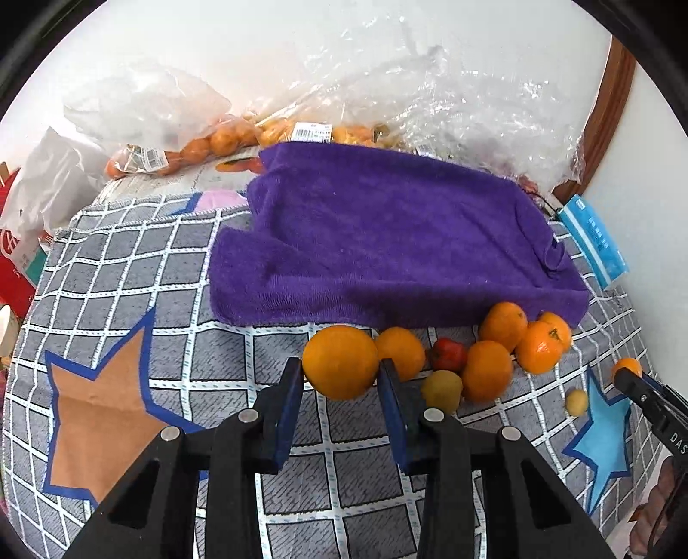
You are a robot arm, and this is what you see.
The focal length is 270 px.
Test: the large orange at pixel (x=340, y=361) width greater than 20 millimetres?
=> Yes.
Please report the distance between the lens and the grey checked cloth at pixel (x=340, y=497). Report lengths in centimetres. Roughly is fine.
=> The depth is 11 centimetres.
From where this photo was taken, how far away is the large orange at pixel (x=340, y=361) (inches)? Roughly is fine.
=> Estimated at 4 inches.
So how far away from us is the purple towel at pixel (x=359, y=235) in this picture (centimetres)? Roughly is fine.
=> About 22 centimetres from the camera.
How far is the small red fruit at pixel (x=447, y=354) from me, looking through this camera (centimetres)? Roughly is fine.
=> Looks like 15 centimetres.
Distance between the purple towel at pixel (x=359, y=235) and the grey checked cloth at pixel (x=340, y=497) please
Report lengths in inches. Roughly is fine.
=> Close to 8 inches.
